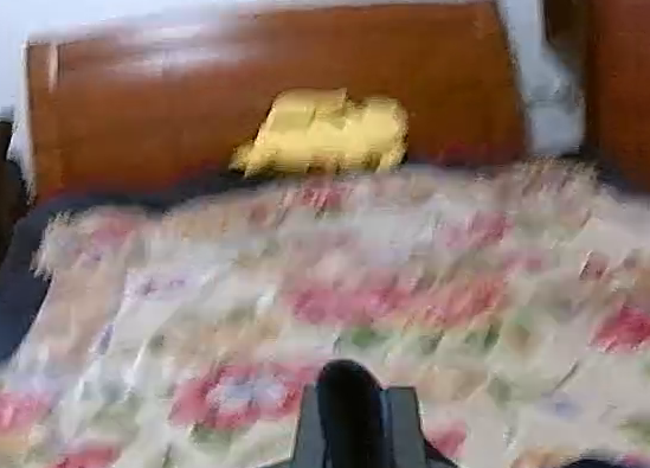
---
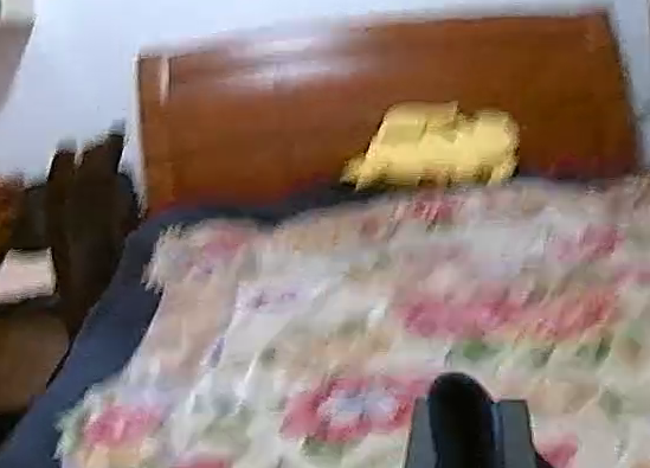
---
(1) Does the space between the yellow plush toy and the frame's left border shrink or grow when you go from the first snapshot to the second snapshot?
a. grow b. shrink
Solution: a.
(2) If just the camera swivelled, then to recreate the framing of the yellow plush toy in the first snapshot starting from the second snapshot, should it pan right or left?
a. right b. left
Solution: a.
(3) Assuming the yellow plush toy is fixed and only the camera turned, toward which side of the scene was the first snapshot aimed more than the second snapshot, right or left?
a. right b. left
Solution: a.
